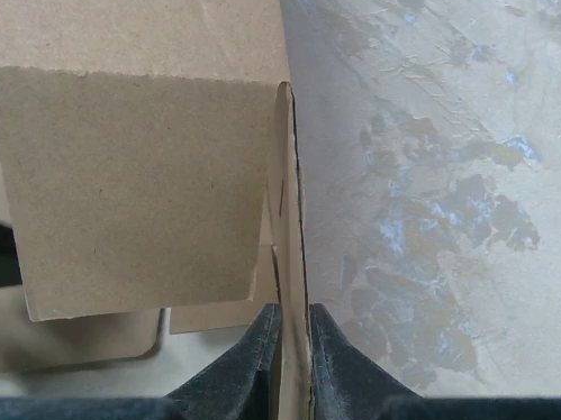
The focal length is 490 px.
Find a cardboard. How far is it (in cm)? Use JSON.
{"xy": [138, 72], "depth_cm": 9.9}
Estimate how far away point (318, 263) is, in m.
0.285
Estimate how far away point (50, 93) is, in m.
0.096
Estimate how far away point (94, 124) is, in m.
0.102
